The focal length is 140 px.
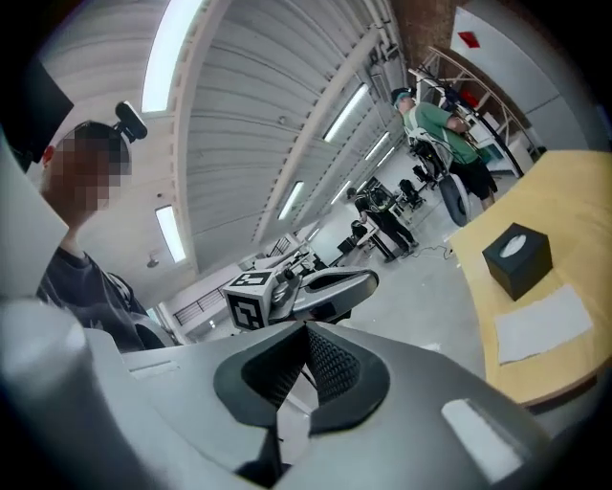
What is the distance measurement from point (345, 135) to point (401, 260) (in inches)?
126.39

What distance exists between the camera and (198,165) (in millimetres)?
1431

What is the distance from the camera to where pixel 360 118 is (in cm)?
271.7

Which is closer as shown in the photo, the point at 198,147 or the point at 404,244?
the point at 198,147

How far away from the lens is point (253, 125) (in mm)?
1527

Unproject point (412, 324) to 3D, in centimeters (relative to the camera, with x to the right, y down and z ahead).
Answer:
(101.5, 73.1, 110.3)

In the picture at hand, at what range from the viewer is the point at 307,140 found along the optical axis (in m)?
2.232

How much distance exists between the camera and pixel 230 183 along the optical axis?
2090 millimetres

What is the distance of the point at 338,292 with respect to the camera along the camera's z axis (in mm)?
147

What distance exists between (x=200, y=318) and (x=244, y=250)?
16.121 feet

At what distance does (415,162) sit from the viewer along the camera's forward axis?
4.275 meters

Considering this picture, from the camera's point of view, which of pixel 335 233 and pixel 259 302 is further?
pixel 335 233

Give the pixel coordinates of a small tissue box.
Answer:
(517, 258)

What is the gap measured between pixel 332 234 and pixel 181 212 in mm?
4411

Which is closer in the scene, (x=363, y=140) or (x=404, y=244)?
(x=404, y=244)

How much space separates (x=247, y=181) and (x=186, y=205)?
1127 millimetres

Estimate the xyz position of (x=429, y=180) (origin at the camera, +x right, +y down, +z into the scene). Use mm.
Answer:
(4639, -2557, 4158)

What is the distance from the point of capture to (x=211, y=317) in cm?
587.1
